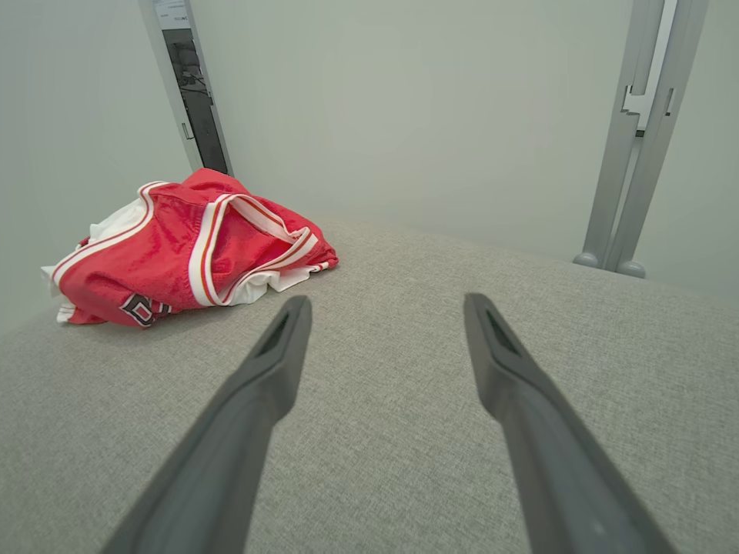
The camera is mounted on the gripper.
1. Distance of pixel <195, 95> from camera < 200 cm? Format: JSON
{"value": true}
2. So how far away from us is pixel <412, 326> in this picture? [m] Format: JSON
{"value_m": 0.305}
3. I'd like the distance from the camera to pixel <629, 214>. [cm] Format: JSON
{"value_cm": 58.8}
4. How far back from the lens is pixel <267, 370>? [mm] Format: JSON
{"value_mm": 82}
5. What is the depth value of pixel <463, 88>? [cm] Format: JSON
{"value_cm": 64.9}
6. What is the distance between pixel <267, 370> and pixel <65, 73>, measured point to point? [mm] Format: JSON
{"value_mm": 869}
